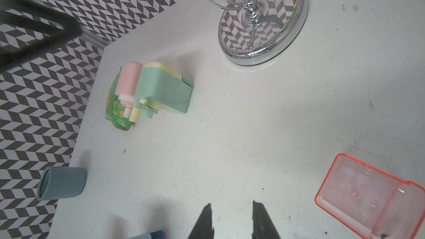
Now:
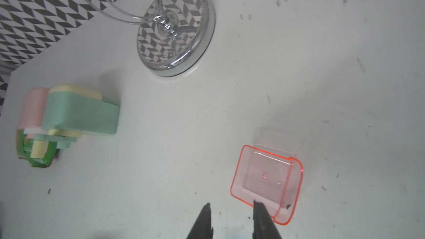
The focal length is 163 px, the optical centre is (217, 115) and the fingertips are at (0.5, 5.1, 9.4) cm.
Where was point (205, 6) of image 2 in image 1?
out of view
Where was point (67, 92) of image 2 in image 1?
[159, 68]
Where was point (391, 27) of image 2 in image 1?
out of view
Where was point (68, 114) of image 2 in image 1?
[157, 88]
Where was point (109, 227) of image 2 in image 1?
[172, 196]
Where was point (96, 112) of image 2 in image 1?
[176, 90]
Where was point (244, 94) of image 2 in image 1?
[336, 96]
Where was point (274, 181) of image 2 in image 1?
[366, 202]
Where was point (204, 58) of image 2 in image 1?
[288, 51]
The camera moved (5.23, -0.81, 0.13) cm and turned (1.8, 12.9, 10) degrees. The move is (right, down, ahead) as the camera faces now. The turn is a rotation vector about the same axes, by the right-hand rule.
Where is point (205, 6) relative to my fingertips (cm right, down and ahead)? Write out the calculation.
Match in image 1: out of view, so can't triangulate
Estimated depth ≈ 25.1 cm
Right of the camera ≈ -1.9 cm
Down from the camera ≈ -15.8 cm
From the fingertips = (right, down, depth) - fingertips = (-1.9, -15.8, 25.1) - (0.5, 5.1, 9.4) = (-2.4, -20.9, 15.7) cm
Between the fingers? no
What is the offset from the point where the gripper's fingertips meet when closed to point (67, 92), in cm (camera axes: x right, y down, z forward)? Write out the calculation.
Match in image 1: (159, 68)
Lens distortion: small
With the camera's turn undone = (159, 68) rotated by (-1.8, -12.9, -10) degrees = (106, 84)
Shift in x = 106 - 67 = 39 px
Pixels from centre = 106 - 217 = -111 px
Depth = (focal length * move right - pixels from centre * move ahead) / shift = (163 * 5.23 - (-111) * 0.13) / 39 = (852.49 - (-14.43)) / 39 = 866.92 / 39 = 22.2 cm
Right of the camera ≈ -20.7 cm
Down from the camera ≈ -3.0 cm
From the fingertips = (right, down, depth) - fingertips = (-20.7, -3.0, 22.2) - (0.5, 5.1, 9.4) = (-21.2, -8.1, 12.8) cm
Between the fingers? no
